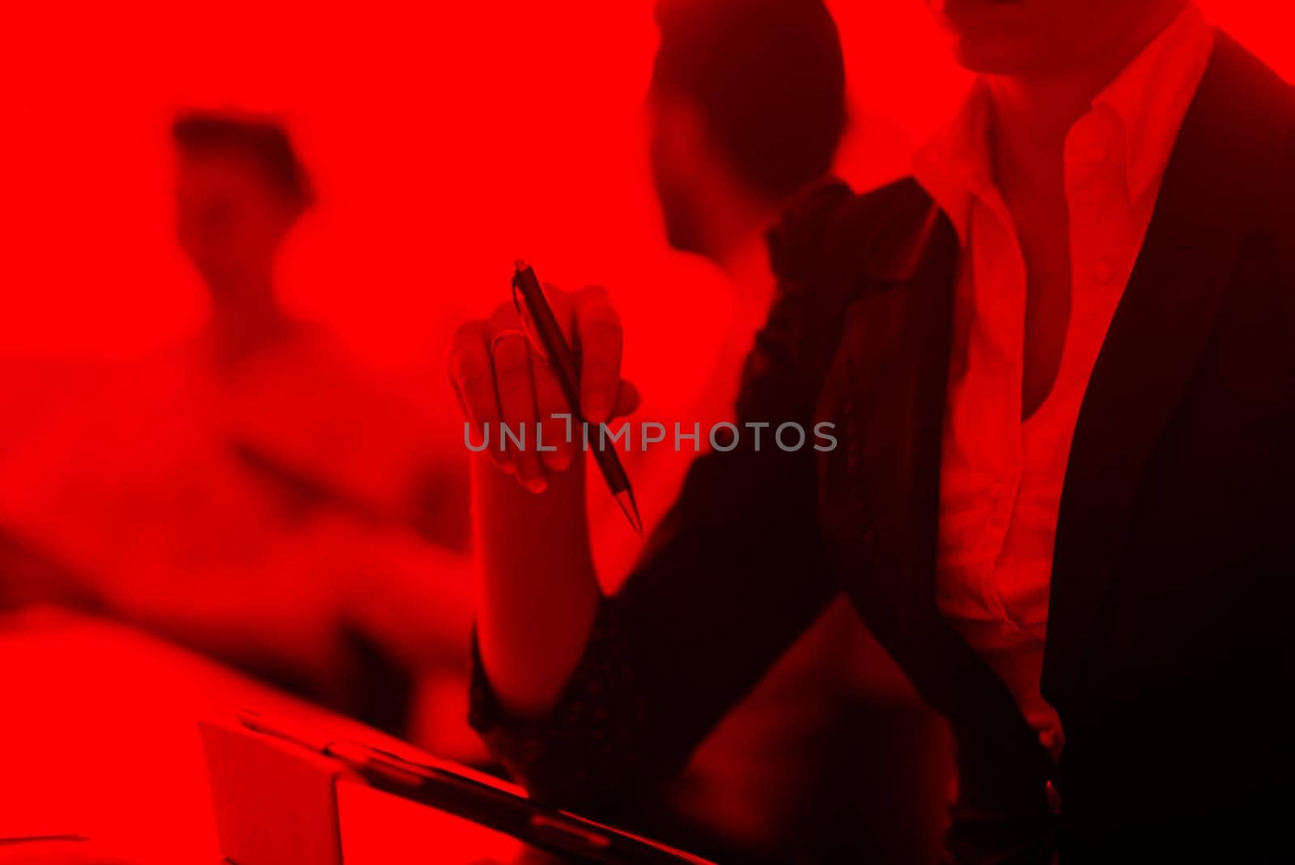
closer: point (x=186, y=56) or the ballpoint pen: the ballpoint pen
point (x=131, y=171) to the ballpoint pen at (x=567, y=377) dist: 13.9 in
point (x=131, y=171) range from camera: 27.2 in
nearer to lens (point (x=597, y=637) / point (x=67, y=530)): point (x=597, y=637)
